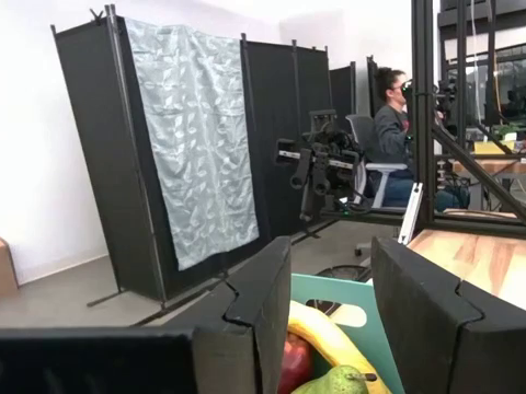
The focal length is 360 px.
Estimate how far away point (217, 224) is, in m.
2.282
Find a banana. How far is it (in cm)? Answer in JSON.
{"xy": [311, 324], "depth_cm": 30.0}
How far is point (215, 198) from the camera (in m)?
2.269
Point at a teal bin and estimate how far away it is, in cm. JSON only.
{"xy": [311, 288], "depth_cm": 34.0}
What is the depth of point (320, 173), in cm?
77.2
